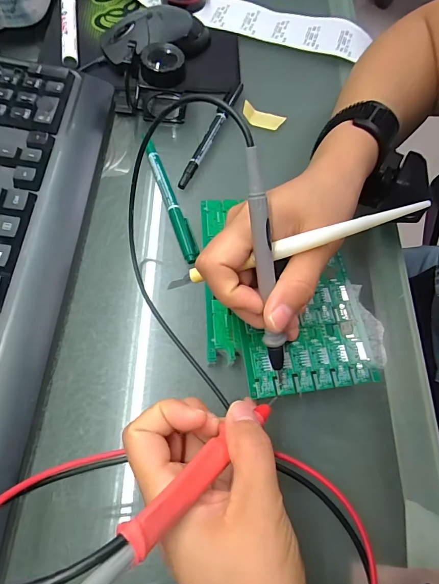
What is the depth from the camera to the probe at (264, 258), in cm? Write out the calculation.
Edge pixels: (250, 146), (279, 370)
Physical size across the line of sight ≈ 12.7 cm
Size in pixels = sqrt((279 - 250)^2 + (370 - 146)^2) = 226 px
Focal length ≈ 370 px
Depth = focal length * physical size / size in pixels = 370 * 12.7 / 226 = 20.8 cm
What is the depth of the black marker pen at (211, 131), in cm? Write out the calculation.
Edge pixels: (239, 83), (179, 188)
Physical size across the line of sight ≈ 11.5 cm
Size in pixels = sqrt((239 - 179)^2 + (188 - 83)^2) = 121 px
Depth = focal length * physical size / size in pixels = 370 * 11.5 / 121 = 35.2 cm
